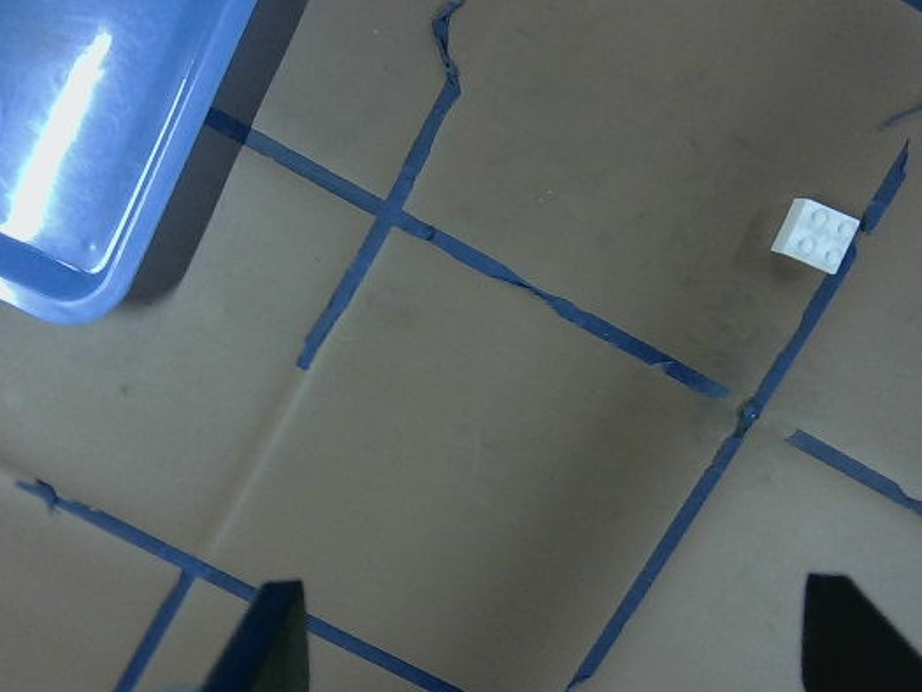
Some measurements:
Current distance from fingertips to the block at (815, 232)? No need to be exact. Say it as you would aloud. Thirty-four centimetres
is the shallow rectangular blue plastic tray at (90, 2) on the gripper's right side No
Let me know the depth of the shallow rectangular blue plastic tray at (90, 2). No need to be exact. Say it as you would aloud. Forty-three centimetres
